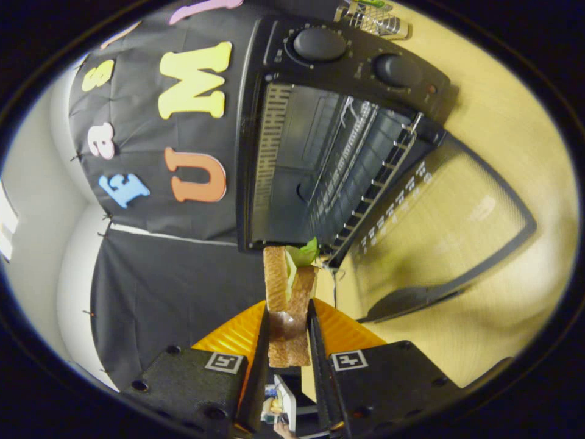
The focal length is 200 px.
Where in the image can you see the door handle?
(412, 302)

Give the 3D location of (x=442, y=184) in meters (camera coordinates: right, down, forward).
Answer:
(0.175, -0.049, 0.182)

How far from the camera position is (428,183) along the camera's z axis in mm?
206

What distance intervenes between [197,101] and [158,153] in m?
0.333

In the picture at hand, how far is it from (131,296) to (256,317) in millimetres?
1259

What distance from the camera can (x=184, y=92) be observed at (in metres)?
0.475

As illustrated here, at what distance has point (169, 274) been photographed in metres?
0.922

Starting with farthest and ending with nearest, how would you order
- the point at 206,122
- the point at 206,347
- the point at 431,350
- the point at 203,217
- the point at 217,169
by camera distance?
the point at 203,217
the point at 217,169
the point at 206,122
the point at 431,350
the point at 206,347

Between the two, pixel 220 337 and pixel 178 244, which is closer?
pixel 220 337

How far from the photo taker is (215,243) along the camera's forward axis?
1.047 metres

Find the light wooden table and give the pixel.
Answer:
[510, 122]

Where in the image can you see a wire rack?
(364, 177)

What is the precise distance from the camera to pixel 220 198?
849 millimetres

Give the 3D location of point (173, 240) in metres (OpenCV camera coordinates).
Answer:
(-0.703, 0.136, 1.033)

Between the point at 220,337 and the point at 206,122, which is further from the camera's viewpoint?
the point at 206,122

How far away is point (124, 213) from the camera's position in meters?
0.984

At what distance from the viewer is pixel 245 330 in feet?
0.307

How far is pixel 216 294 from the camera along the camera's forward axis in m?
0.894

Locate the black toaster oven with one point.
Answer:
[321,122]

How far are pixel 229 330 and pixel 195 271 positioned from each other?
1.013 m

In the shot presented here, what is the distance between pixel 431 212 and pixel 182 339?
3.805 feet
